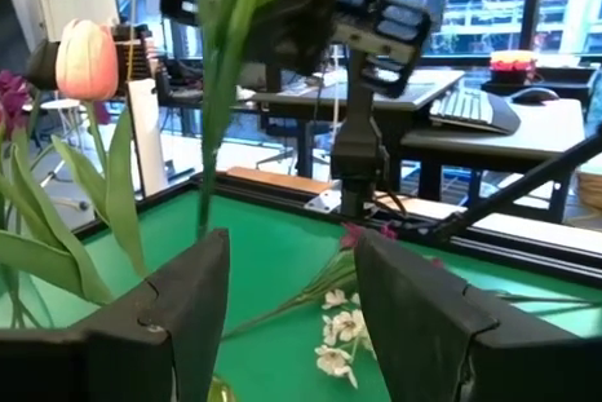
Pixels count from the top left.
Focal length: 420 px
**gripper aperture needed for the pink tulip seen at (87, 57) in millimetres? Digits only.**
35

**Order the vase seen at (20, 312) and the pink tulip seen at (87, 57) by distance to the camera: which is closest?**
pink tulip

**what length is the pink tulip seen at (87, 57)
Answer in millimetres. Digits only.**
49

